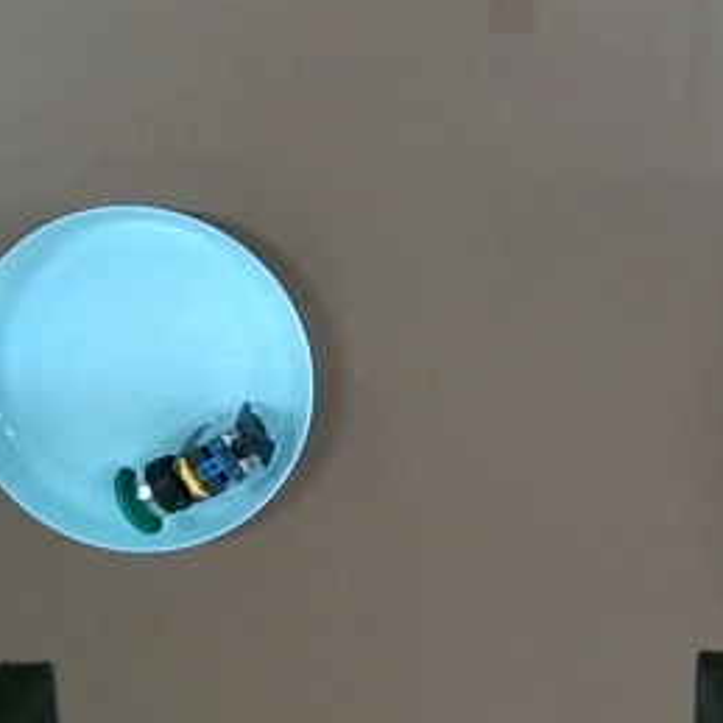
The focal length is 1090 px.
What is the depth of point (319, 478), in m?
0.58
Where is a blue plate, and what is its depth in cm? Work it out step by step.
Position in the image: (124, 325)
Edge pixels: (136, 207), (136, 551)
Size in the image = 551 - 207 = 344 px
True size: about 17.3 cm
Depth = focal length * true size / size in the image = 1090 * 17.3 / 344 = 54.8 cm
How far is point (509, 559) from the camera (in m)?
0.59
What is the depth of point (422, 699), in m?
0.60
